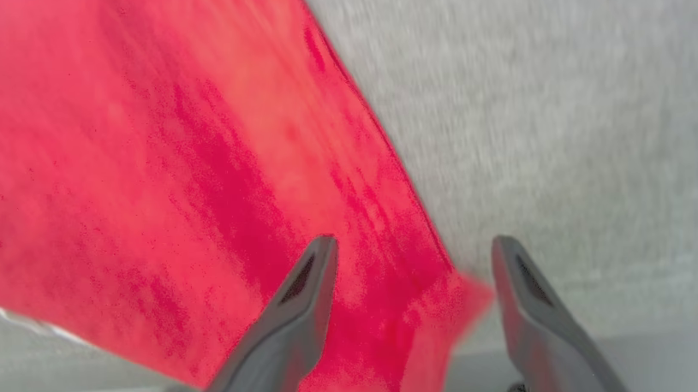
the spot at pixel x=580, y=118 camera depth (m): 0.116
the spot at pixel x=474, y=78 depth value (m): 0.123
the spot at pixel x=343, y=37 depth from viewpoint (m): 0.131
